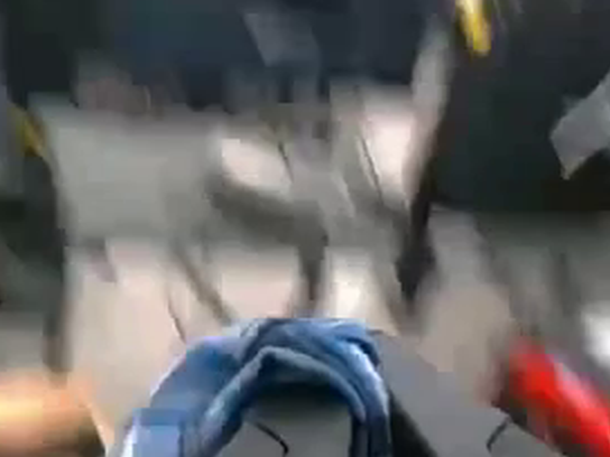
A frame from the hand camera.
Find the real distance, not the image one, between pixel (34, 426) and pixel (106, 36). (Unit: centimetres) 59.2 cm
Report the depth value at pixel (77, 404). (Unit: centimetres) 90.6 cm
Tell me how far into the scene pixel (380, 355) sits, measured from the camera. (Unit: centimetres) 9.3 cm
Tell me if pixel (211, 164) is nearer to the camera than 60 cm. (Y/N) N
